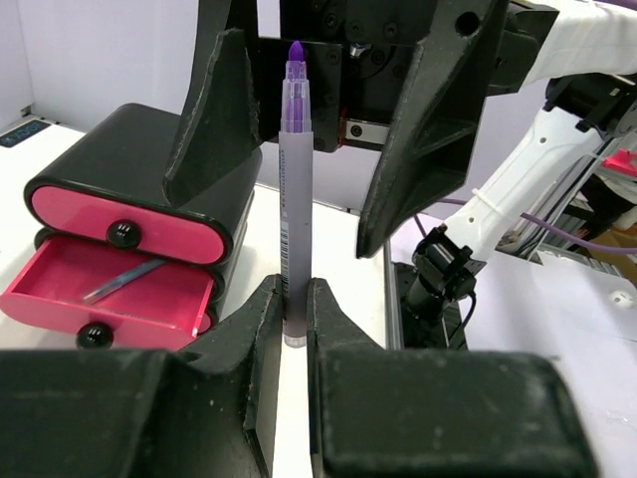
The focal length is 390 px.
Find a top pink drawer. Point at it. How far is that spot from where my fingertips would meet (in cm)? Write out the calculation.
Where the fingertips would meet: at (296, 286), depth ~ 14.9 cm
Top pink drawer: at (149, 221), depth ~ 36.3 cm
Ahead = object depth - fingertip depth = 36.3 - 14.9 = 21.4 cm
Right of the fingertips ~ -14.5 cm
Down from the fingertips ~ -3.7 cm
Total distance = sqrt(ahead**2 + right**2 + down**2) = sqrt(21.4**2 + (-14.5)**2 + (-3.7)**2) = 26.1 cm
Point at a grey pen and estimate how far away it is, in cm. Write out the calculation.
Pixel: (295, 199)
Opposite edges: (296, 42), (296, 348)
Size in the image = 348 - 42 = 306 px
Actual size ~ 10.7 cm
Distance from the camera = focal length * actual size / size in the image = 390 * 10.7 / 306 = 13.6 cm
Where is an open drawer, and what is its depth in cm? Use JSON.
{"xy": [60, 274], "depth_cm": 39.5}
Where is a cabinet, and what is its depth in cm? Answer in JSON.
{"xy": [109, 150], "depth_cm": 39.8}
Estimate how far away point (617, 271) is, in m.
0.912
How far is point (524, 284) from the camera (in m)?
0.760
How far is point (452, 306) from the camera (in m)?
0.633
